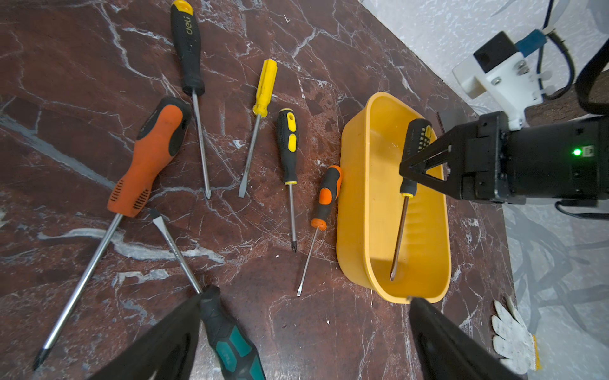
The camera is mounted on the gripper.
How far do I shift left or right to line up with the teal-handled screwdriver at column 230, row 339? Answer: 59 millimeters to the left.
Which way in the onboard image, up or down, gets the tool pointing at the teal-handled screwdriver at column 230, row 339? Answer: Down.
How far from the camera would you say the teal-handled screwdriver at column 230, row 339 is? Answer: 173 millimeters.
